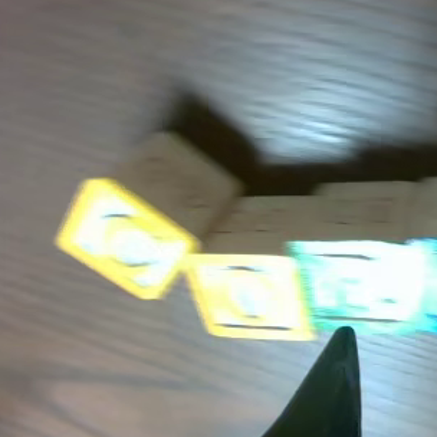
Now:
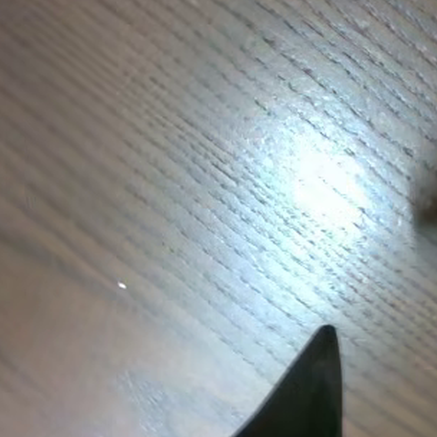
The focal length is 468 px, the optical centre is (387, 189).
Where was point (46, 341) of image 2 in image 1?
out of view
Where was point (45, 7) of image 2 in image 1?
out of view
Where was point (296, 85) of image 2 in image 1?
out of view
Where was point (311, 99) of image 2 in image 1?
out of view
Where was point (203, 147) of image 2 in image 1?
out of view
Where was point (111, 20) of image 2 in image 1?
out of view
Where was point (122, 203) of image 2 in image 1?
out of view
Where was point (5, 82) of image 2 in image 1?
out of view
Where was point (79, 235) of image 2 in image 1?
out of view
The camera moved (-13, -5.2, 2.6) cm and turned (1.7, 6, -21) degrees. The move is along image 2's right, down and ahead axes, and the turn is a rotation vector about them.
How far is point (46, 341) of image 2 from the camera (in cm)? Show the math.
Match in image 1: out of view, so can't triangulate
Depth ≈ 16.7 cm
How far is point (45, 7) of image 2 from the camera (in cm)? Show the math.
Match in image 1: out of view, so can't triangulate
Depth ≈ 11.4 cm
